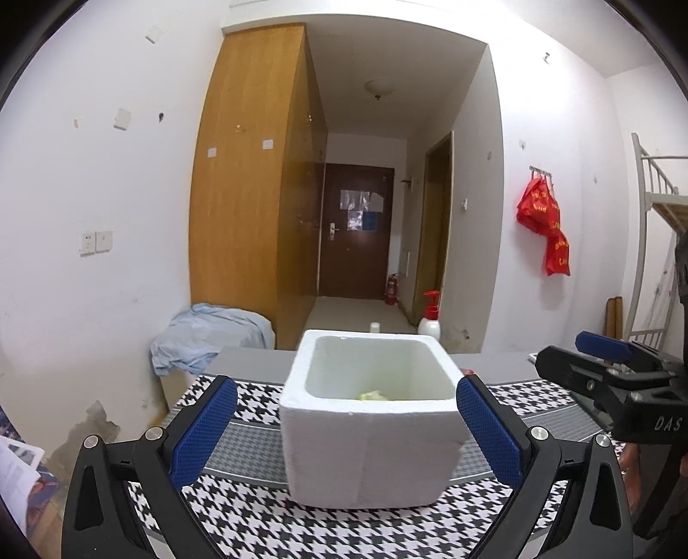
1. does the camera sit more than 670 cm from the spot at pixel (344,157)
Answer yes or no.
no
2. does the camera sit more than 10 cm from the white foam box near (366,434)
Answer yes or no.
yes
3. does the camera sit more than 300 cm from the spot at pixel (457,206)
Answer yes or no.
no
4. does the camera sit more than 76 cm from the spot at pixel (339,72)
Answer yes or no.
yes
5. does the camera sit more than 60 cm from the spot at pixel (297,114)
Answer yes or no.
yes
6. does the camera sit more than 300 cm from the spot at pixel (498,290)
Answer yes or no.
no
